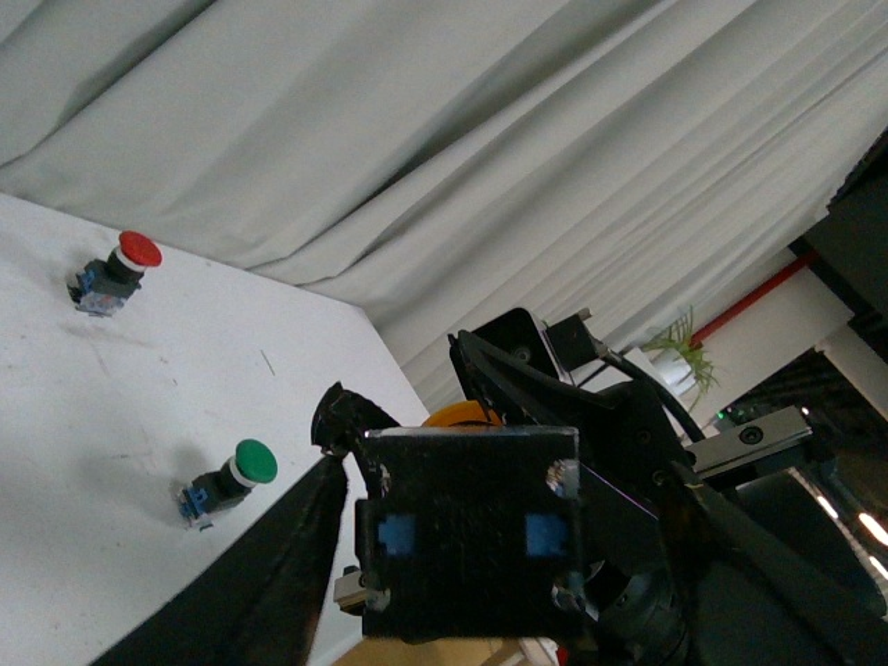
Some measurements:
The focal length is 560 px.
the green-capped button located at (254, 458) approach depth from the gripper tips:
0.245 m
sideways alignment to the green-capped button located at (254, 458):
0.154 m to the left
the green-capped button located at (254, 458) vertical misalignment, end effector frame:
0.221 m down
